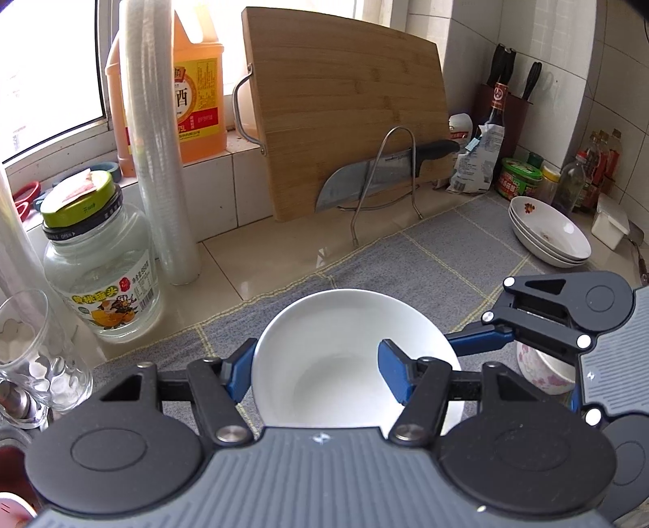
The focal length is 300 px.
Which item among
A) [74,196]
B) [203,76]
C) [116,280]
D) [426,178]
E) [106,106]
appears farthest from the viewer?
[426,178]

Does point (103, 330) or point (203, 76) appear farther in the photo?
point (203, 76)

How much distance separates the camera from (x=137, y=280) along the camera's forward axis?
0.742 feet

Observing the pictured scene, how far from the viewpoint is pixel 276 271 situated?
33.9 centimetres

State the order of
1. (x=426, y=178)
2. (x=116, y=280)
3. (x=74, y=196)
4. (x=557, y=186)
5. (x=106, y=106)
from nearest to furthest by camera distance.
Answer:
(x=74, y=196)
(x=116, y=280)
(x=106, y=106)
(x=426, y=178)
(x=557, y=186)

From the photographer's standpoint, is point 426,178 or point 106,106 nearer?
point 106,106

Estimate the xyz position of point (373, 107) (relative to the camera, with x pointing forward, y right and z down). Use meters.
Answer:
(0.345, 0.067, -0.212)

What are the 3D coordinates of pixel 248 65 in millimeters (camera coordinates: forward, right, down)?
(248, -74, -210)

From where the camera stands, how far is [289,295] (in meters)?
0.310

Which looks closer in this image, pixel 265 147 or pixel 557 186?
pixel 265 147

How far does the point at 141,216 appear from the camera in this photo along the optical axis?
24.2 cm

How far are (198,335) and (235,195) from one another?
189 millimetres

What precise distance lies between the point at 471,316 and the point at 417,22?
578mm

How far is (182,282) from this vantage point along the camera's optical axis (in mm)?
308

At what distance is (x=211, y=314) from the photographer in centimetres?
28.4

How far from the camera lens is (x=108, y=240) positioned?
199 millimetres

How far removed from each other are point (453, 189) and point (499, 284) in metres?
0.267

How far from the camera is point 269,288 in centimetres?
31.7

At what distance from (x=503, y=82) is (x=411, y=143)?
1.428 feet

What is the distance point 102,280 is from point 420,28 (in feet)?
2.229

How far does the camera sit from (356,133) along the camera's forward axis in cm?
33.9

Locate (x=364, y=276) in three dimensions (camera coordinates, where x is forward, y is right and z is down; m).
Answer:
(0.341, 0.049, 0.004)

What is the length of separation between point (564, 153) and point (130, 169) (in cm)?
84.3
